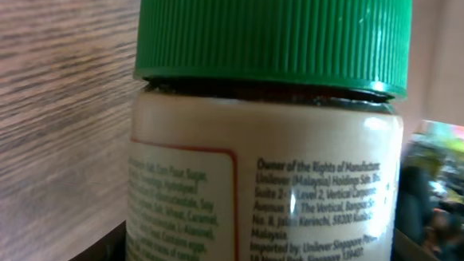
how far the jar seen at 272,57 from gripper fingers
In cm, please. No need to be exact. The jar seen at 272,57 is 7cm away.
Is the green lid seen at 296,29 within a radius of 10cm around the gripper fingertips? yes
